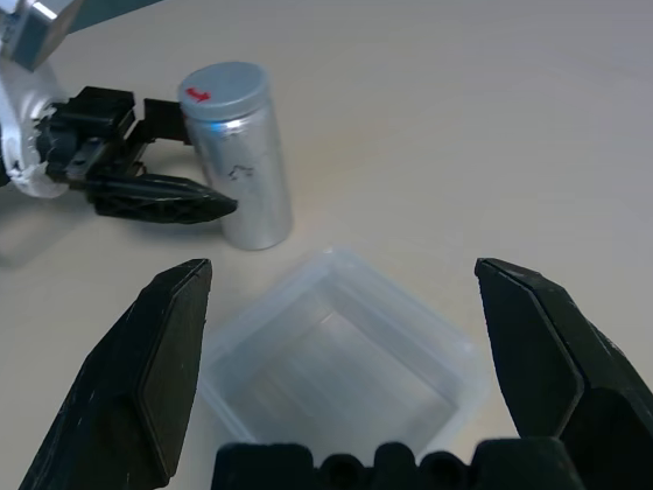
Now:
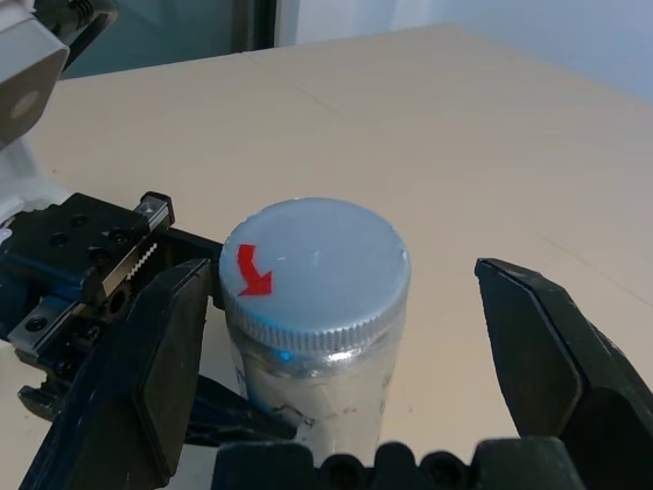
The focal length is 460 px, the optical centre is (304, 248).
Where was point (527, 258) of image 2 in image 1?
[562, 72]
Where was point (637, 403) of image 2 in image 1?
on the gripper
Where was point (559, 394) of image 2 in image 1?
on the gripper
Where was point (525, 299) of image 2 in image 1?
on the gripper
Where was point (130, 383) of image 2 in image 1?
on the gripper
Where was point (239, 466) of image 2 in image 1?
on the gripper
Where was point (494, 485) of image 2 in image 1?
on the gripper
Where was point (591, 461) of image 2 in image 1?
on the gripper
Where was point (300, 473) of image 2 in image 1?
on the gripper
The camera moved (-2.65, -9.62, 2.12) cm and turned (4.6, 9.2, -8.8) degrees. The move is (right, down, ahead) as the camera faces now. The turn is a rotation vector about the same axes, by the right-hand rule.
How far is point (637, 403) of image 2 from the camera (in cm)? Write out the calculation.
In image 1: it moves with the camera, so can't triangulate
Depth ≈ 7.3 cm
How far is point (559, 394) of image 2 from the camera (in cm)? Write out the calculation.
In image 1: it moves with the camera, so can't triangulate
Depth ≈ 8.4 cm
